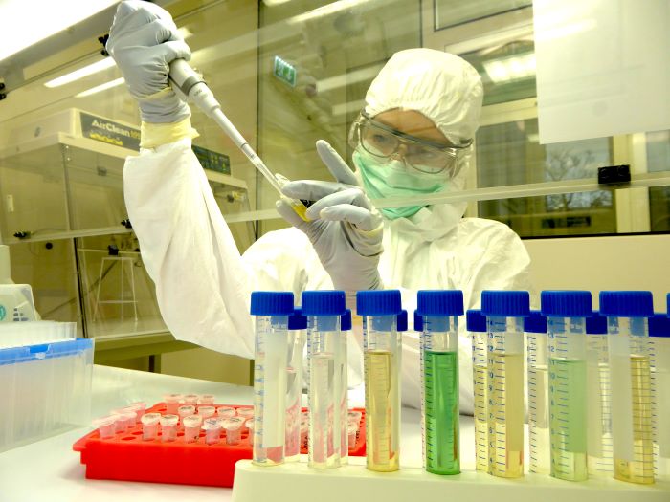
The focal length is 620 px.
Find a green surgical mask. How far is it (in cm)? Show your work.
Pixel: (395, 183)
Endpoints: (353, 163), (442, 190)
Size in pixels = sqrt((442 - 353)^2 + (190 - 163)^2) = 93 px
Actual size: about 12.4 cm
Distance from the camera = focal length * actual size / size in pixels = 620 * 12.4 / 93 = 82.7 cm
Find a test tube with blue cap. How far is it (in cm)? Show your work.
Pixel: (629, 382)
Endpoints: (625, 291), (635, 482)
Size in pixels = sqrt((635 - 625)^2 + (482 - 291)^2) = 191 px
Actual size: about 11.8 cm
Distance from the camera = focal length * actual size / size in pixels = 620 * 11.8 / 191 = 38.3 cm
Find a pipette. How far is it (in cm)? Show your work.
Pixel: (214, 113)
Endpoints: (170, 63), (308, 220)
Size in pixels = sqrt((308 - 170)^2 + (220 - 63)^2) = 209 px
Actual size: about 20.7 cm
Distance from the camera = focal length * actual size / size in pixels = 620 * 20.7 / 209 = 61.4 cm
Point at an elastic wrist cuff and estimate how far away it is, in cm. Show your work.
Pixel: (166, 133)
Endpoints: (141, 137), (194, 129)
Size in pixels = sqrt((194 - 141)^2 + (137 - 129)^2) = 54 px
Actual size: about 6.4 cm
Distance from the camera = focal length * actual size / size in pixels = 620 * 6.4 / 54 = 73.5 cm
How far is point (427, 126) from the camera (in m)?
0.863
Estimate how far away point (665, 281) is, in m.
0.883
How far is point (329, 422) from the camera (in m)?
0.408
